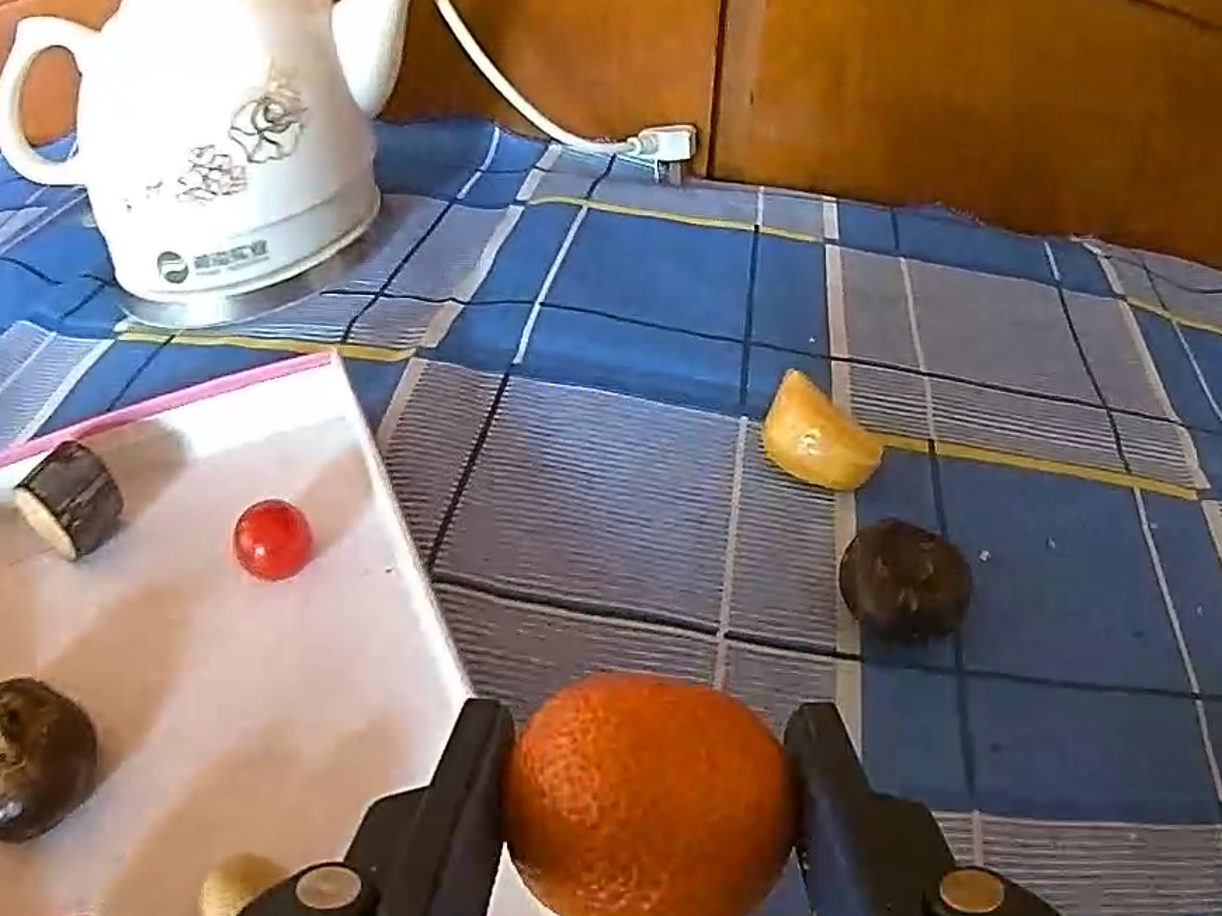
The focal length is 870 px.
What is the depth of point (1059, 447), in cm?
34.1
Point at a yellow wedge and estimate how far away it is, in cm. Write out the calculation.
Location: (818, 434)
Edge pixels: (771, 403), (863, 484)
Size in the image = √((863 - 771)² + (484 - 403)²) = 123 px
True size ≈ 4.4 cm
Depth = focal length × true size / size in the image = 870 × 4.4 / 123 = 31.1 cm
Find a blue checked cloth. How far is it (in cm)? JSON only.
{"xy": [1075, 389], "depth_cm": 37.1}
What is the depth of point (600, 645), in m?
0.255
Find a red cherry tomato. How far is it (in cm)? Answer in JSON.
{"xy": [270, 540], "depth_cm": 24.8}
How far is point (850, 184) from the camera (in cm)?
50.9
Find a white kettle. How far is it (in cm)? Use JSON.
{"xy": [232, 136], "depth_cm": 31.5}
